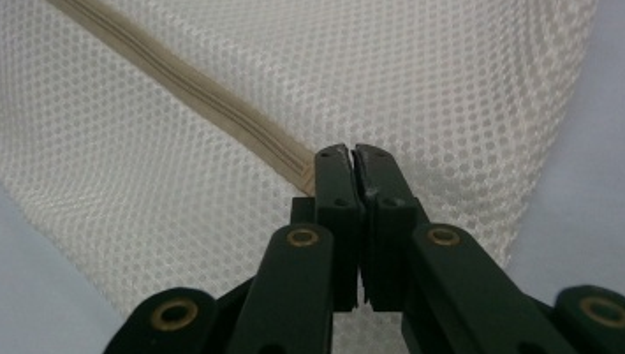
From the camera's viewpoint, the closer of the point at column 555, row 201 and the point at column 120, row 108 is the point at column 555, row 201.
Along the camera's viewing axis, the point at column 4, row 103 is 176 millimetres out.
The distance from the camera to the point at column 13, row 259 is 164 millimetres.
